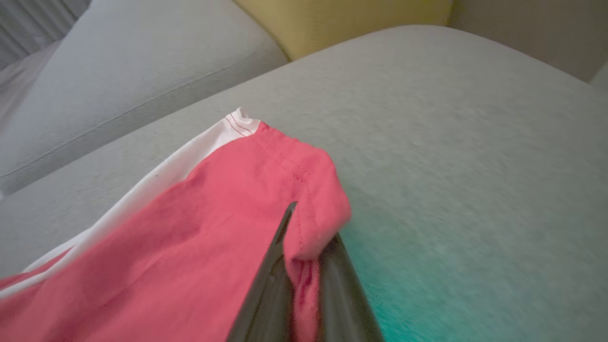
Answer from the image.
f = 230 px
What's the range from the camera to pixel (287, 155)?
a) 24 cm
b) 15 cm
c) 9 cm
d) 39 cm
b)
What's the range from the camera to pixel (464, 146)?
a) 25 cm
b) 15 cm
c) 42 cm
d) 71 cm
b)
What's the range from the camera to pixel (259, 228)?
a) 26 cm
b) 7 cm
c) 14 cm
c)
